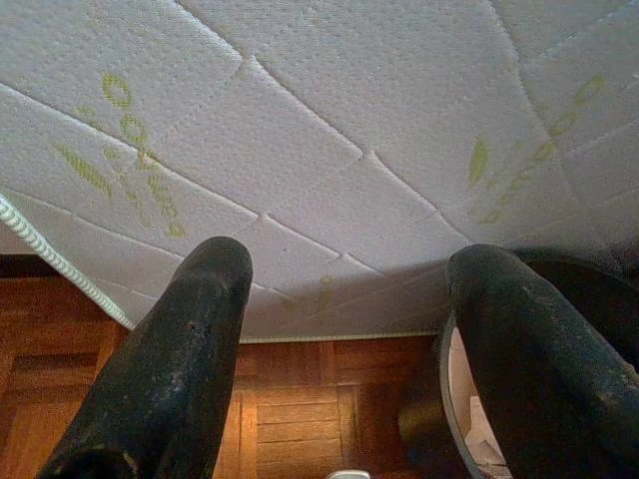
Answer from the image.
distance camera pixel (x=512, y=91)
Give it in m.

I'd estimate 0.24 m.

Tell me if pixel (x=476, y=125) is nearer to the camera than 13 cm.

no

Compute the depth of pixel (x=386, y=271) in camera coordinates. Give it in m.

Maybe 0.45 m.

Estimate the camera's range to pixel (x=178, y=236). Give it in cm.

It's about 35 cm away.

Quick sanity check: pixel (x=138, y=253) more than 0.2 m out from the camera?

yes

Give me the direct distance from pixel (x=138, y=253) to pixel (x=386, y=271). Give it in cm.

About 25 cm apart.

